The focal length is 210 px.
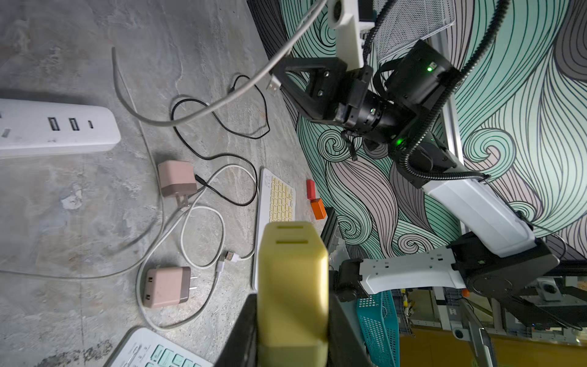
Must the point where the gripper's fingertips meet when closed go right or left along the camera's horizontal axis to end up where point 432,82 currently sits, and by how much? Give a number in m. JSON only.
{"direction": "right", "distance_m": 0.177}

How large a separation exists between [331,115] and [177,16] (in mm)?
344

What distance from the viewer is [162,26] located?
33.8 centimetres

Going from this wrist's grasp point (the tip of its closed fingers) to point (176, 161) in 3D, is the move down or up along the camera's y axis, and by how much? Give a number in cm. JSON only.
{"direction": "up", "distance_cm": 8.3}

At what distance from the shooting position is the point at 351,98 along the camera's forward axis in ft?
0.79

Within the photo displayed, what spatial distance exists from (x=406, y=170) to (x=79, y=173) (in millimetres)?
409

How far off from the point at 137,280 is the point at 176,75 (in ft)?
0.97

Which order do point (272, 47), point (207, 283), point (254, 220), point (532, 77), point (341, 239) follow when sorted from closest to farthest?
point (207, 283), point (254, 220), point (532, 77), point (272, 47), point (341, 239)

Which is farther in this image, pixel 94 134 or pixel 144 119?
pixel 144 119

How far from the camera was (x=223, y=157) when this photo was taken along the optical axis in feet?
1.30

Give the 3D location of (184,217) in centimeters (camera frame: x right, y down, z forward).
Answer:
(-15.7, 4.3, 30.9)

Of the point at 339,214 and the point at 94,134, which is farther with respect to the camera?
the point at 339,214

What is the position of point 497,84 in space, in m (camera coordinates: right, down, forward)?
(0.508, -0.233, 0.501)

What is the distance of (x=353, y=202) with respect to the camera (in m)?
0.78

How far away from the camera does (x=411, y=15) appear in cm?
47.7

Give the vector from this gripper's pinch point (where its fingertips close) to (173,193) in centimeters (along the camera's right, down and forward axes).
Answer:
(-15.5, -4.3, 18.0)

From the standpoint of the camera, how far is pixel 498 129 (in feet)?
1.76

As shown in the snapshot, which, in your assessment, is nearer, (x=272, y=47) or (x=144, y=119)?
(x=144, y=119)

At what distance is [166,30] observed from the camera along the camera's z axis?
343 millimetres

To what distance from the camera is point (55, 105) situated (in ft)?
0.66

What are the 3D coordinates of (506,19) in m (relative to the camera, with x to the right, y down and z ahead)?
(0.476, -0.345, 0.452)

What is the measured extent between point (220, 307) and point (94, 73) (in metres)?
0.34

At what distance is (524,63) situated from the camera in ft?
1.54

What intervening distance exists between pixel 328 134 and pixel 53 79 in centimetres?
62.4

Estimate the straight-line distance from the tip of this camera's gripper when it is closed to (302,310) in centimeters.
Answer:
2.4

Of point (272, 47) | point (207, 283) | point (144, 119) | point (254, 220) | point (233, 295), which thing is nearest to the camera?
point (144, 119)

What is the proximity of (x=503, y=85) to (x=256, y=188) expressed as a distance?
0.64 m
